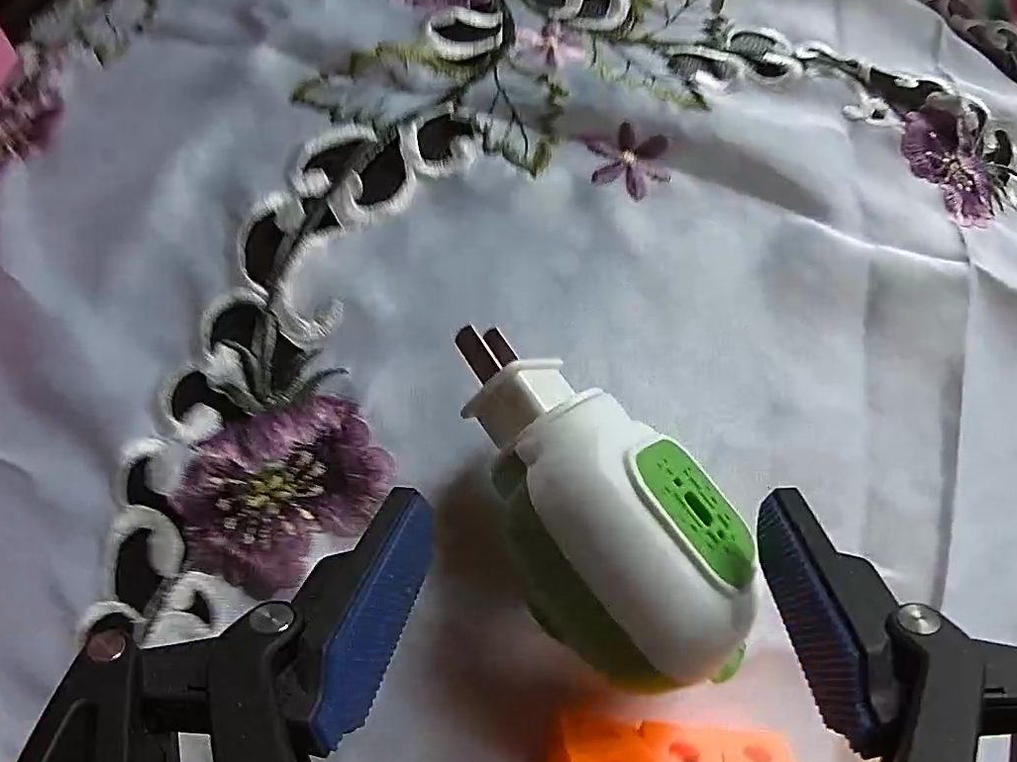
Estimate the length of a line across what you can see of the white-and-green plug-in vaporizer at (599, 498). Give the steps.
Physical size ≈ 4.1 cm
Edge pixels: (524, 596), (653, 430)
Size in pixels = √((653 - 524)² + (596 - 430)²) = 210 px
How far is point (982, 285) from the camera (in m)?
0.20
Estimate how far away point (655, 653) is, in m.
0.10
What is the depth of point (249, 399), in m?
0.14
